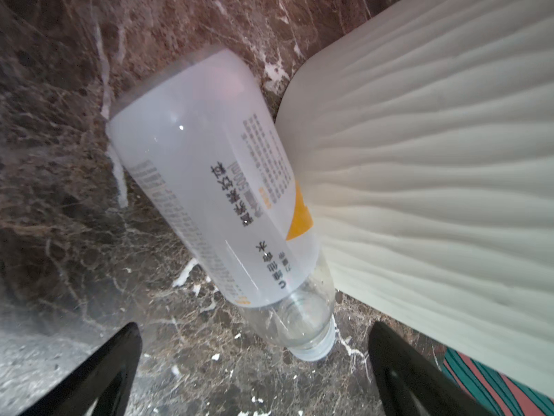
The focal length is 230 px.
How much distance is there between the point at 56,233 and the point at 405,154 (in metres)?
0.165

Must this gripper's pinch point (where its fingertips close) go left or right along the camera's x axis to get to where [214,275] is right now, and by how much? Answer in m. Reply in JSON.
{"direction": "left", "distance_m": 0.020}

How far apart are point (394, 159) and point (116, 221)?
143 mm

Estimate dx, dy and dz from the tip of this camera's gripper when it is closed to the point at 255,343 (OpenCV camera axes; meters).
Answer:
(-0.008, 0.054, 0.096)

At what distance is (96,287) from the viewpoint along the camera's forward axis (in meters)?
0.113

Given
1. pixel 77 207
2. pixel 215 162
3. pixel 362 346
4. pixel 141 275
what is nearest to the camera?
pixel 215 162

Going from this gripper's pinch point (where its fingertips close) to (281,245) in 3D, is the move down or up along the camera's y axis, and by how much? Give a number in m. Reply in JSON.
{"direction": "up", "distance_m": 0.033}

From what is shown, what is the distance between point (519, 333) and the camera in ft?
0.315

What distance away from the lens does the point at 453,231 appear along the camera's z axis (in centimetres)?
10.1

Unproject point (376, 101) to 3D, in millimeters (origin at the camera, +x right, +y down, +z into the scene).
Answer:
(50, -51, 124)

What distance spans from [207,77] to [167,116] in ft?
0.061

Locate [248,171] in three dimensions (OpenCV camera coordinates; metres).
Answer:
(-0.012, -0.013, 0.090)

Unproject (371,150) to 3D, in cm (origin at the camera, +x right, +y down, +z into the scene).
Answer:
(4.7, -2.7, 12.3)

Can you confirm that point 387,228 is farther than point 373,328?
Yes

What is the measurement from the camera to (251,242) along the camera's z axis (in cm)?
9.9

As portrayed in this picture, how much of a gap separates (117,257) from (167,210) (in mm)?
53

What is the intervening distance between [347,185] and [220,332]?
0.422 ft

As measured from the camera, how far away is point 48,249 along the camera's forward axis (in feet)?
0.322

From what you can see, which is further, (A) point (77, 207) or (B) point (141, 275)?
(B) point (141, 275)

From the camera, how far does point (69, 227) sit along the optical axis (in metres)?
0.103

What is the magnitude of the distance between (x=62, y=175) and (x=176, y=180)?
0.067 m

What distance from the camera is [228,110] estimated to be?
0.083m

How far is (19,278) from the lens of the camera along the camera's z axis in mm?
92

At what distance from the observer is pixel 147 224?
0.128 meters

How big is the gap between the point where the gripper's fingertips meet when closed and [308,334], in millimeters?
56

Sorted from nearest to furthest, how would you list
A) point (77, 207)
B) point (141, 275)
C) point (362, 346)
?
point (77, 207), point (141, 275), point (362, 346)
